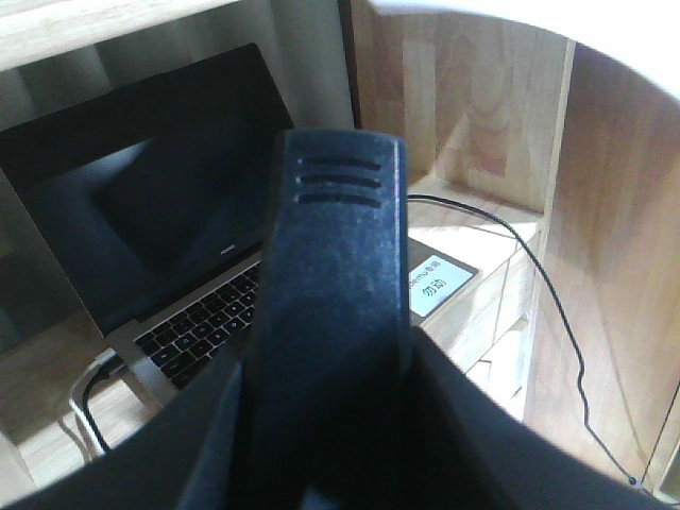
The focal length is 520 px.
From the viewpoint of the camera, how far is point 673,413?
2.585 feet

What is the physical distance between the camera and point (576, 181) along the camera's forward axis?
71.3 cm

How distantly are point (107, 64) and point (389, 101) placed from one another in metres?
0.363

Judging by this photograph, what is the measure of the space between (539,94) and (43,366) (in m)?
0.583

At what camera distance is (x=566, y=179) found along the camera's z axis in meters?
0.718

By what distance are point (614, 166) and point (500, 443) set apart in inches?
27.24

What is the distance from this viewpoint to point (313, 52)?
807 millimetres

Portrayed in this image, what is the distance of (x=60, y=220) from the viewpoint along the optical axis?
51.4 cm

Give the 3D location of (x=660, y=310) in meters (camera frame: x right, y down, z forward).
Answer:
(0.450, 0.109, 0.714)

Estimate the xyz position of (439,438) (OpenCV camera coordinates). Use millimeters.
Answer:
(17, 31, 78)

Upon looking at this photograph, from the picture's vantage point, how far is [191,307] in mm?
551

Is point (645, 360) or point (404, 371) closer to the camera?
point (404, 371)

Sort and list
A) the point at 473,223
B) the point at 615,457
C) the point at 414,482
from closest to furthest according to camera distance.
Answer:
the point at 414,482
the point at 473,223
the point at 615,457

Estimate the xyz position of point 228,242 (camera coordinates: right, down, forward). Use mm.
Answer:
(-114, 14, 611)

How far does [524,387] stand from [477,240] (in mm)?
349

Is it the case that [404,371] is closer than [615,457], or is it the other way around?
[404,371]

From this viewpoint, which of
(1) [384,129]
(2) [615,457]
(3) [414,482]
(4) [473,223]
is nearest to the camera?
(3) [414,482]

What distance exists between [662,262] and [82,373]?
69.3 cm

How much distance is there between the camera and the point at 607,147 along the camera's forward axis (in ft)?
2.168

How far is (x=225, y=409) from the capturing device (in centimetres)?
8.5

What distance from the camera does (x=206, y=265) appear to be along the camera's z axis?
0.593m

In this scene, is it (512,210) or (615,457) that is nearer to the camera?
(512,210)
